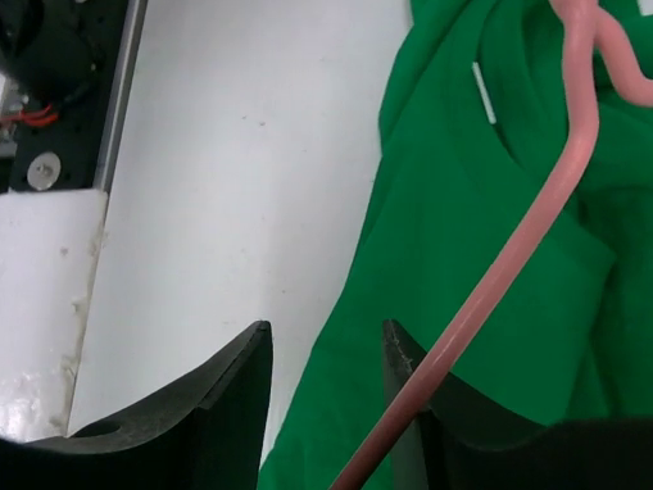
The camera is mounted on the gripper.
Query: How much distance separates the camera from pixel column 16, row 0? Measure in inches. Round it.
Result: 13 inches
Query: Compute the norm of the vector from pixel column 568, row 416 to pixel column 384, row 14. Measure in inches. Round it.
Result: 11 inches
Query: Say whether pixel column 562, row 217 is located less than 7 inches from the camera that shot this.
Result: no
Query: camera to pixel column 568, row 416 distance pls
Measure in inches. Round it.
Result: 9 inches
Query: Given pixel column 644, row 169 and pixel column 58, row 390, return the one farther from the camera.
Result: pixel column 58, row 390
